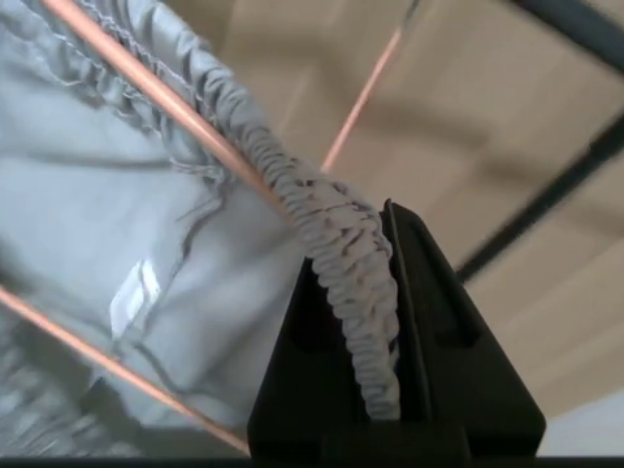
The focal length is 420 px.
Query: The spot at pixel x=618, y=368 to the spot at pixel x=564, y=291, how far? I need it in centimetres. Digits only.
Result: 29.6
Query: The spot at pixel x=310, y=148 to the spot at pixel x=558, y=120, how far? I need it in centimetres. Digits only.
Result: 36.0
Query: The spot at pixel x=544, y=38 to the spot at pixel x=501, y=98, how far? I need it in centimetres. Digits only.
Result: 8.7
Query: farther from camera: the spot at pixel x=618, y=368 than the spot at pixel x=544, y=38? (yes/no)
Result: yes
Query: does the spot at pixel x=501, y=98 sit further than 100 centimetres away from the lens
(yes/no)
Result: no
